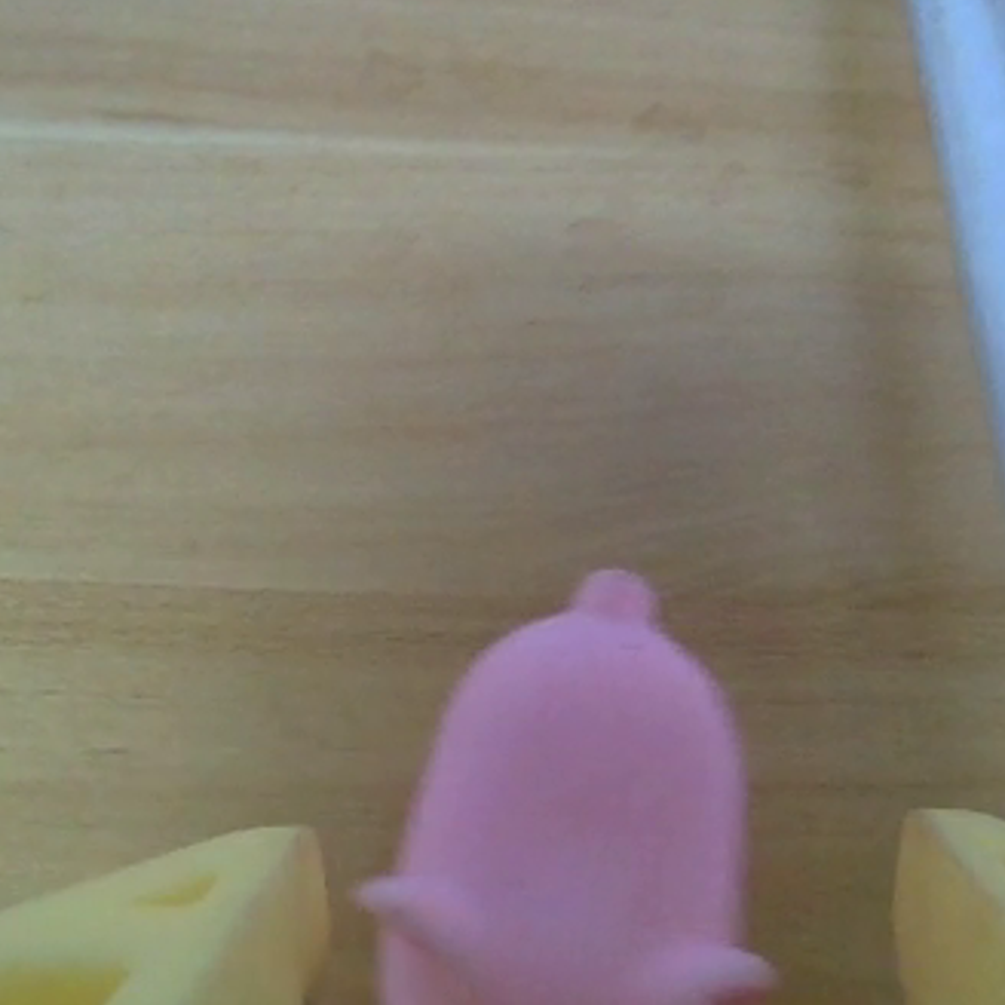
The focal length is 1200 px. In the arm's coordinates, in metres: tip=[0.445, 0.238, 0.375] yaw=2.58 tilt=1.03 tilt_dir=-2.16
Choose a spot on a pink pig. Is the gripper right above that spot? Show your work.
Pink pig: at (571, 850)
Spot straight below the gripper: (612, 879)
Offset right in the picture ≈ -0.002 m
Offset up in the picture ≈ 0.002 m
Picture right, in the arm's axes = (cos(yaw), sin(yaw)) = (cos(2.58), sin(2.58)) = (-0.846, 0.533)
Picture up, in the arm's axes = (-sin(yaw), cos(yaw)) = (-0.533, -0.846)
Move = offset right × picture right + offset up × picture up = -0.002 × (-0.846, 0.533) + 0.002 × (-0.533, -0.846) = (0.001, -0.003) m
Target = tip + move = (0.445, 0.238) + (0.001, -0.003) = (0.446, 0.235) m
Length of the move = √(0.001² + (-0.003)²) = 0.003 m
Lined up (within 0.02 m)? 0.003 < 0.02, so yes
